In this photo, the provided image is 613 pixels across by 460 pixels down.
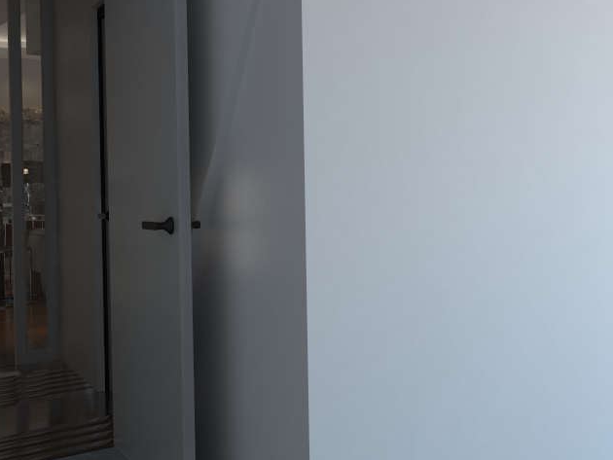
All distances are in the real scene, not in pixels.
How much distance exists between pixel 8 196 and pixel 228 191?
40.3 feet

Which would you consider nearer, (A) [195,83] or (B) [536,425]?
(B) [536,425]

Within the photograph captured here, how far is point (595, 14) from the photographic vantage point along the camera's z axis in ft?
9.53

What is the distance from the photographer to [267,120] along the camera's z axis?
2628 millimetres

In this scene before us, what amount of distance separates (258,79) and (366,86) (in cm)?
38

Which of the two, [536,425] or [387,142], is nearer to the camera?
[387,142]

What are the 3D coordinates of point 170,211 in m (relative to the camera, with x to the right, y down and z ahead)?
(-0.46, -0.06, 2.94)

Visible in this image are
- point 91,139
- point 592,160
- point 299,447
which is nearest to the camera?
point 299,447

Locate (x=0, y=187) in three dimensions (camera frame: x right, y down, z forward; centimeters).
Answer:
(-323, -46, 938)

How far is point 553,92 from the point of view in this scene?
2.82m

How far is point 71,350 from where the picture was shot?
5.48 m

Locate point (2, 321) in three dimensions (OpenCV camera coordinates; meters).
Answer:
(-2.62, 0.79, 7.70)

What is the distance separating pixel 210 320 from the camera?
124 inches

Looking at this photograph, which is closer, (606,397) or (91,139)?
(606,397)

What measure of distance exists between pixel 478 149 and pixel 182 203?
98cm

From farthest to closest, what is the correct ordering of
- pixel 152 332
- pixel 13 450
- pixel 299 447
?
1. pixel 13 450
2. pixel 152 332
3. pixel 299 447

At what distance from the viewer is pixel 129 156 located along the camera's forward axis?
3.38m

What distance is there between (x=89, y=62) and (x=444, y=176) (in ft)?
9.24

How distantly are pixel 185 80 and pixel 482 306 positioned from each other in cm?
122

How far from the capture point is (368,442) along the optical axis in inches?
99.3

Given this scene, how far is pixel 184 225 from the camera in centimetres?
287

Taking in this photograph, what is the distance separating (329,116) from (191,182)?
2.80 ft

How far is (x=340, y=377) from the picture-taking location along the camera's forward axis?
2474 mm
